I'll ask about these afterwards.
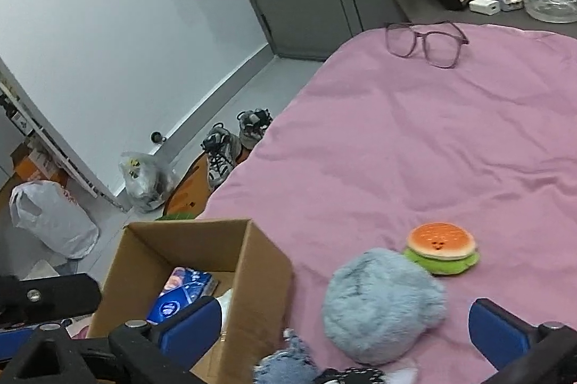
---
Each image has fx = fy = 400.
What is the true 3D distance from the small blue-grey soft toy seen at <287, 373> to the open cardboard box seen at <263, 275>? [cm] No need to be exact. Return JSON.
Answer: {"answer_cm": 8}
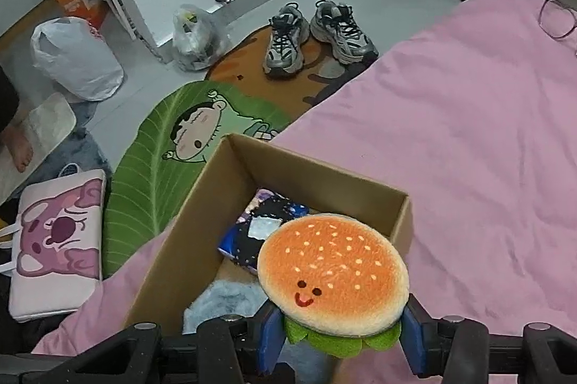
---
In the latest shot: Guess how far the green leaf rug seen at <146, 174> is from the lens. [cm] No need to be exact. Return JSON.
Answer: {"answer_cm": 98}
